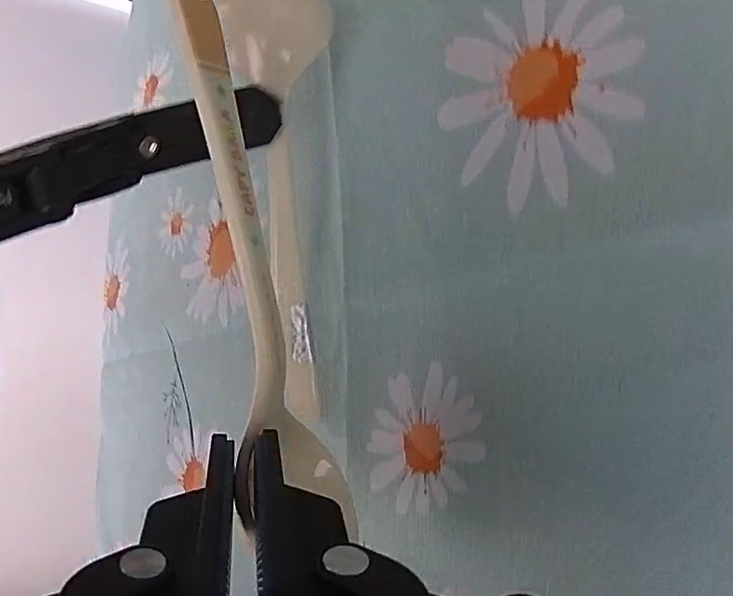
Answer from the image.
The surface at 3,408 farther than the surface at 325,256 by? (in cm)
Answer: About 99.9 centimeters.
The surface at 25,572 farther than the surface at 180,279 by? (in cm)
Answer: About 93.8 centimeters.
The surface at 475,272 farther than the surface at 615,154 by? (in cm)
Answer: About 2.7 centimeters.
How far away from the viewer does the surface at 252,464 sit? (in cm)
Answer: About 11.2 centimeters.
Find the distance between the surface at 325,256 and the surface at 475,272. (in cm)
Answer: About 6.2 centimeters.
Distance from the surface at 3,408 to the surface at 25,572? (in cm)
Answer: About 47.2 centimeters.
